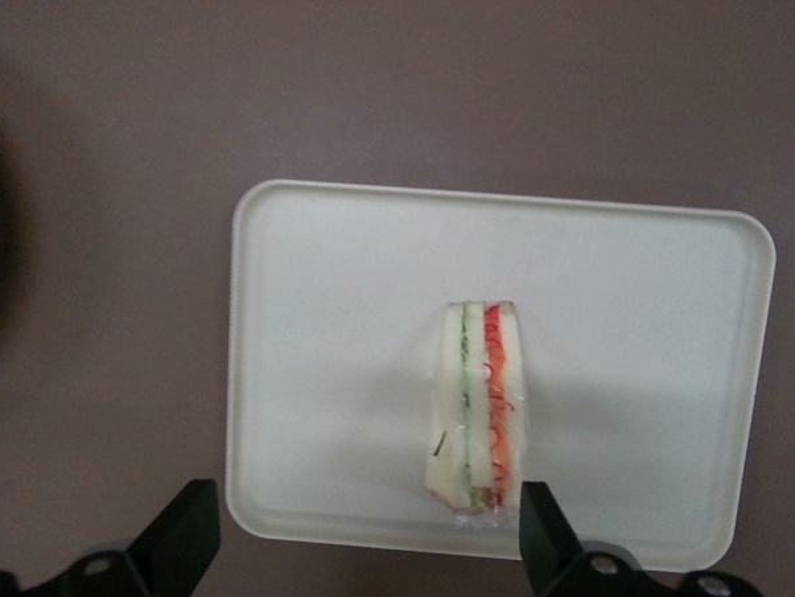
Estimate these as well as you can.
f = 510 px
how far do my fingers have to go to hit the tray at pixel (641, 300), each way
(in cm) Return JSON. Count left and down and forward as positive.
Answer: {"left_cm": -17.9, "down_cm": -3.4, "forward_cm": 21.2}
